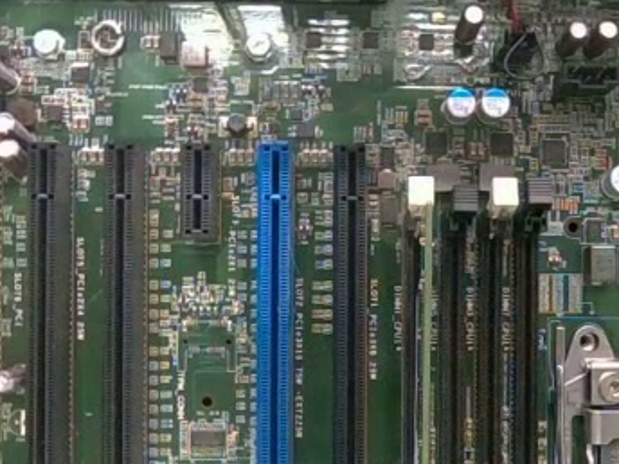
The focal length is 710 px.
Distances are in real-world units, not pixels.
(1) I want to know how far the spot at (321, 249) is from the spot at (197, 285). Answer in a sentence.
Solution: That's roughly 1.4 inches.
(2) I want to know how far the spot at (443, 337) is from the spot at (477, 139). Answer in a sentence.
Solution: That's roughly 2.3 inches.
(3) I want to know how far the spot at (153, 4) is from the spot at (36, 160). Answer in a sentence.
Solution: That's roughly 2.2 inches.
